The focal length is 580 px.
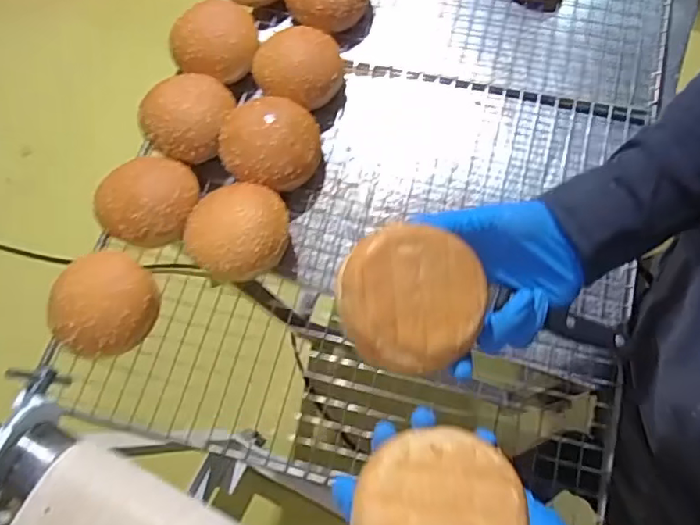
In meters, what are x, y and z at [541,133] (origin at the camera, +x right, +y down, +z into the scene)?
(0.207, -0.140, 0.594)

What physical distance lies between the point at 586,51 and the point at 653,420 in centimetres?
40.7

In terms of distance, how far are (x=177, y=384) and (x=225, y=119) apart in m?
0.265

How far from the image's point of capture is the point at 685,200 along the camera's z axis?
0.370 metres

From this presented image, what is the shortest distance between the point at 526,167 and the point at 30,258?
1443 mm

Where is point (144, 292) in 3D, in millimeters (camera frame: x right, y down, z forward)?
(-188, 26, 558)

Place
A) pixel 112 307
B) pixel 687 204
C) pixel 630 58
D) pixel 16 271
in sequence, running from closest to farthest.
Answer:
pixel 687 204
pixel 112 307
pixel 630 58
pixel 16 271

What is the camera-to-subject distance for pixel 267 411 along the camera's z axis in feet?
1.798

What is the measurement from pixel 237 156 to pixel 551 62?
0.359 meters

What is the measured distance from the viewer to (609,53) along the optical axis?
1.997ft

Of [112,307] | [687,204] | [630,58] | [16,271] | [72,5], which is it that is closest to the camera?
[687,204]

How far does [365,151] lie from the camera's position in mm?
623

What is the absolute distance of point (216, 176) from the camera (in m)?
0.631

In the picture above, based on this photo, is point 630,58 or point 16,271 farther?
point 16,271

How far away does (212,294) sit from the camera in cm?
59.0

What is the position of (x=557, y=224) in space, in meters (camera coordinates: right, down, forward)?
(0.144, -0.027, 0.385)

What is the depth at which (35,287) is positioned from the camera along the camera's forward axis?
1606mm

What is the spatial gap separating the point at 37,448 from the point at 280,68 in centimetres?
40.1

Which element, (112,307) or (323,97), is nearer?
(112,307)

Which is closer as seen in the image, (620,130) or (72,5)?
(620,130)

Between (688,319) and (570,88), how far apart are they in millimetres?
316

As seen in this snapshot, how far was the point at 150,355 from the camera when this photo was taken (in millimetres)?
577

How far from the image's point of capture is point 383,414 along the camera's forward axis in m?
0.532
